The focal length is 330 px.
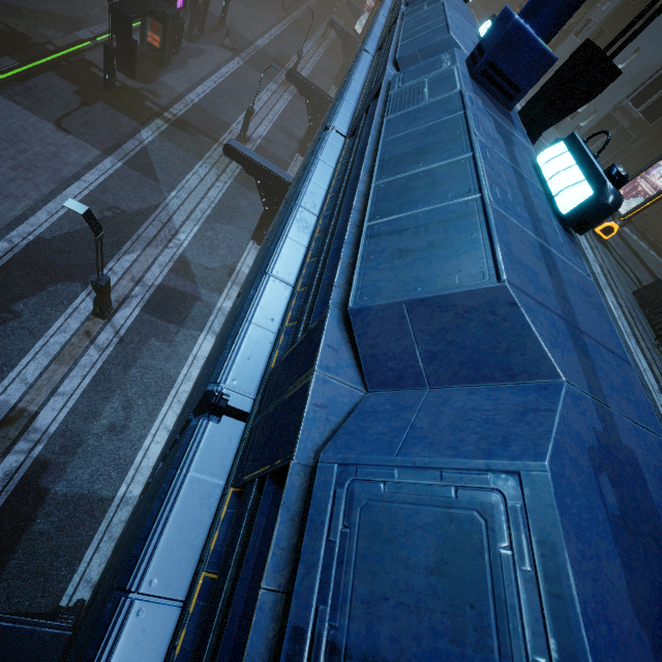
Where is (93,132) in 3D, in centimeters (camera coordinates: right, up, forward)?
(-1322, 1103, 1844)

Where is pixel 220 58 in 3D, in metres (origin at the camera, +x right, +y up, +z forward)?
(-9.67, 23.92, 29.05)

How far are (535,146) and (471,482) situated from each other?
20.0 m

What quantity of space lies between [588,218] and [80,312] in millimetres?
16670

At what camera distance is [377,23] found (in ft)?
41.4

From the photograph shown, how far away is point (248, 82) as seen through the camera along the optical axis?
96.7ft

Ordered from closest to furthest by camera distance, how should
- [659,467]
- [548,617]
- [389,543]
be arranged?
1. [548,617]
2. [389,543]
3. [659,467]

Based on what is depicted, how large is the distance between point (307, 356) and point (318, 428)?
0.55 metres

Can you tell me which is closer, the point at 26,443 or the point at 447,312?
the point at 447,312

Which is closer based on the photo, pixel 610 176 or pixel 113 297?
pixel 610 176

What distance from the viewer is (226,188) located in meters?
21.6

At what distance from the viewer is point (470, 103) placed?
11.5 ft

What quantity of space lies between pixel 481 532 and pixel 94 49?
34.5 meters

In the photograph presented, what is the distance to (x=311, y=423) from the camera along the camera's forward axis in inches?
68.4

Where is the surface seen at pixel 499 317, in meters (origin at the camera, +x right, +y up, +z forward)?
(0.90, 0.07, 1.77)

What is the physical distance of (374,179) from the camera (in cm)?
318

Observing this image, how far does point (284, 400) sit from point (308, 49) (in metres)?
51.9

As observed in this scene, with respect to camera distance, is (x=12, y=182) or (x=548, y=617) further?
(x=12, y=182)

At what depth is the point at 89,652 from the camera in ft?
6.29

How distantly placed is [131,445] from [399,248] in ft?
45.2

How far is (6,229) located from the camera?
45.5 feet

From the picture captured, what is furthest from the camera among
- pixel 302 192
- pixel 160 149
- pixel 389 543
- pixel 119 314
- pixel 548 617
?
pixel 160 149

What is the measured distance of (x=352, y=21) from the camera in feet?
185
